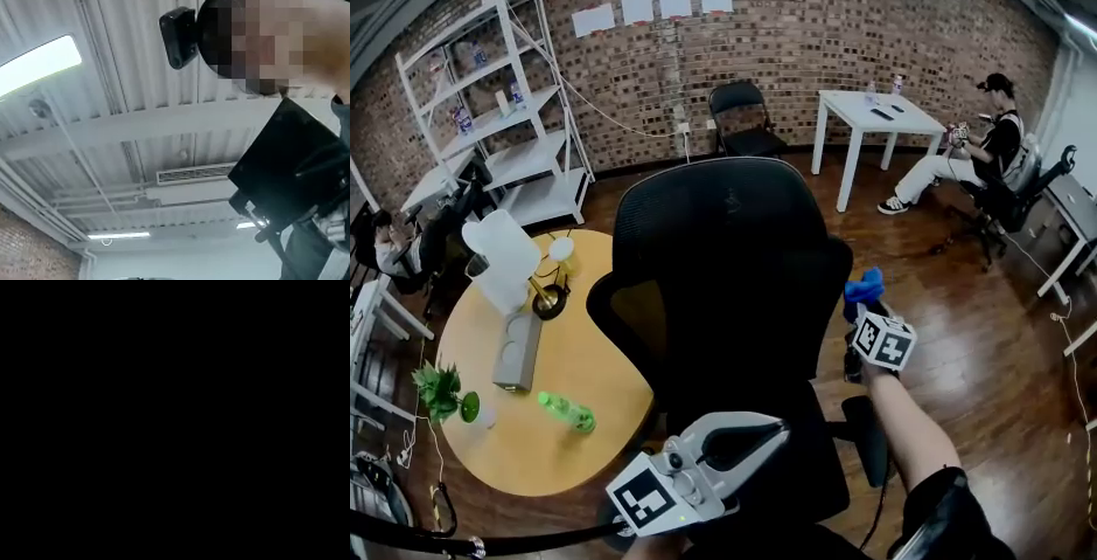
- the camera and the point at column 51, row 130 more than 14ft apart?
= no
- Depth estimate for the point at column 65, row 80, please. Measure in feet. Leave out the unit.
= 5.4
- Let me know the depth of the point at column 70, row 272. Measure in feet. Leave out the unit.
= 10.2
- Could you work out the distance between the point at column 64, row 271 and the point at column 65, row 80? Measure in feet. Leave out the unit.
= 12.2
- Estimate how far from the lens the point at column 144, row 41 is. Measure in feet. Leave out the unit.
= 5.2
